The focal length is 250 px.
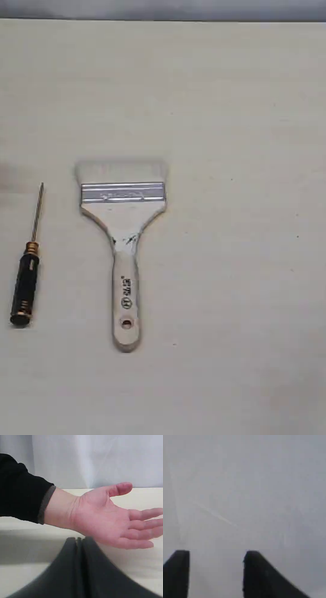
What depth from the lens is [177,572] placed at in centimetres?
9.0

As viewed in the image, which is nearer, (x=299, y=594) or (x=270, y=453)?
(x=299, y=594)

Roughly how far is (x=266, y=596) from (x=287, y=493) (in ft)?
1.756

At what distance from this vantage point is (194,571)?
663mm

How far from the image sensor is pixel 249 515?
2.033 ft

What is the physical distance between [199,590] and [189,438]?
0.393m

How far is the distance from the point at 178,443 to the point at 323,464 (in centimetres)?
32.8

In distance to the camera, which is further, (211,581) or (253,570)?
(211,581)

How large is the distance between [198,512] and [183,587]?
1.736ft

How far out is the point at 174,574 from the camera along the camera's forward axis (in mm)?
88

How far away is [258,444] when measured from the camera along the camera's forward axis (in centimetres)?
57.6

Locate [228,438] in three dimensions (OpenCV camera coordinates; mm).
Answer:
(-36, -176, 572)

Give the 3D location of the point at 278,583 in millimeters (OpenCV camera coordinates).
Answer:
(11, 22, 88)

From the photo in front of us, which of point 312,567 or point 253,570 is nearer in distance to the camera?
point 253,570

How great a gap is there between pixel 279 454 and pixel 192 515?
0.250 metres

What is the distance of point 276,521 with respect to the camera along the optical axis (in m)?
0.623

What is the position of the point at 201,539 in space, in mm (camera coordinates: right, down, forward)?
(-108, 59, 637)

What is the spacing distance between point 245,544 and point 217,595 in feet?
0.546

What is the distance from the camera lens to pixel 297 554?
2.123ft

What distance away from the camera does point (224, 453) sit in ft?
1.908

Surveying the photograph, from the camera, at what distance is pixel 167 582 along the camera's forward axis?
0.271 ft
